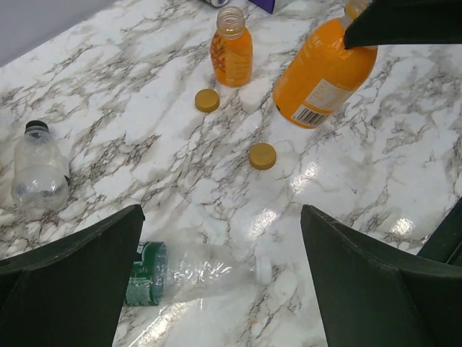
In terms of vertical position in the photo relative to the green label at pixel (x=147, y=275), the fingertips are further up.
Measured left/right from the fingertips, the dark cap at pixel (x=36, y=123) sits 29.2 centimeters left.
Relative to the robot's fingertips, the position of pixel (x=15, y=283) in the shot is lower.
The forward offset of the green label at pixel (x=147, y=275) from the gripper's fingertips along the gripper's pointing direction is 3.4 centimeters.
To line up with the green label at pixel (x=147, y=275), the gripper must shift left.
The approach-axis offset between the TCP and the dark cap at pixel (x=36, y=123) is 25.3 centimeters.
